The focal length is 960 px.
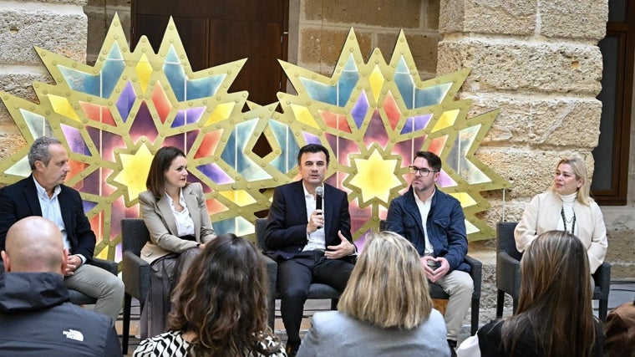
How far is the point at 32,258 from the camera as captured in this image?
10.1ft

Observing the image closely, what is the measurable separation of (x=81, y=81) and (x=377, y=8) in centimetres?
307

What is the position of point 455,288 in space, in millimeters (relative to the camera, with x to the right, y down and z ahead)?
(825, 658, 5695)

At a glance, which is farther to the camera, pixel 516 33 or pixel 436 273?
pixel 516 33

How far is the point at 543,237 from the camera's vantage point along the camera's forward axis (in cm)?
342

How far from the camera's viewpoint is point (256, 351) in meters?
3.03

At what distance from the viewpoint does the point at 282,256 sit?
18.8 ft

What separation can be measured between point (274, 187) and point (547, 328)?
3290 millimetres

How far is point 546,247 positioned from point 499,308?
2.86m

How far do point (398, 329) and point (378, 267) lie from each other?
224 millimetres

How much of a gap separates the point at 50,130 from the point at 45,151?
61cm

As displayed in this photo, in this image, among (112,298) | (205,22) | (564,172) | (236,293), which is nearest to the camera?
(236,293)

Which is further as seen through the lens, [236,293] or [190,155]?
[190,155]

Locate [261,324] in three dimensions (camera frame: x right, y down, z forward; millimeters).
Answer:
(-180, 466, 3045)

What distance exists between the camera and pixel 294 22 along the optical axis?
798 centimetres

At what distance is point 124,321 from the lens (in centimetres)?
540

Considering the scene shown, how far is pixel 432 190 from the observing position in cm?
607

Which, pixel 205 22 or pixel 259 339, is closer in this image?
pixel 259 339

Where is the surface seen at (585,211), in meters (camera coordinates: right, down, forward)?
(1.72, 0.21, 6.13)

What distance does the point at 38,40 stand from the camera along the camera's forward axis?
230 inches

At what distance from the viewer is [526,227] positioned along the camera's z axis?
6.09 m

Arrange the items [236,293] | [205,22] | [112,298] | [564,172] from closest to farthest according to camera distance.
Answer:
[236,293], [112,298], [564,172], [205,22]

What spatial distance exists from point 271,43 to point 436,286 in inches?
121
